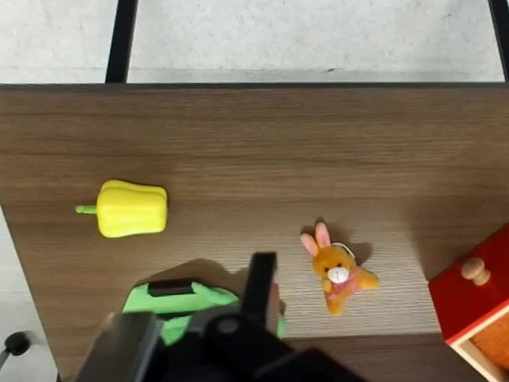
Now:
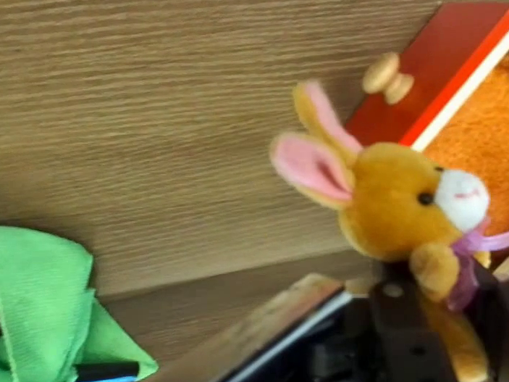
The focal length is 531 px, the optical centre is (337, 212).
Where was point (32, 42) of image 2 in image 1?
[287, 217]
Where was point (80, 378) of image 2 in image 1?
out of view
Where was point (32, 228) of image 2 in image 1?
hidden
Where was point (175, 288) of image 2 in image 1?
[324, 339]
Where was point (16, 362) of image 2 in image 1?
hidden
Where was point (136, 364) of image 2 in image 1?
hidden
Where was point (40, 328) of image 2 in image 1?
hidden
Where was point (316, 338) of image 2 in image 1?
on the gripper
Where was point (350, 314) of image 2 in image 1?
on the gripper
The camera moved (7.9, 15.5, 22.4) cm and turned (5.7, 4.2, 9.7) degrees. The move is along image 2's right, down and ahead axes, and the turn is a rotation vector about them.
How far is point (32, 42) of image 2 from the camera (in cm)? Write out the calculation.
Same point in image 1: (287, 217)
Lens distortion: small
Corrected for the turn = (287, 217) rotated by (-5.7, -4.2, -9.7) degrees = (253, 282)
Disparity in y = 282 - 42 = 240 px
Pixels from centre = 282 - 212 = 70 px
Depth = (focal length * move down - pixels from centre * move ahead) / disparity = (531 * 15.5 - 70 * 22.4) / 240 = (8230.5 - 1568) / 240 = 6662.5 / 240 = 27.8 cm
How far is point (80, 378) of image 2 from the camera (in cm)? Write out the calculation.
Same point in image 1: out of view, so can't triangulate
Depth: about 32.9 cm
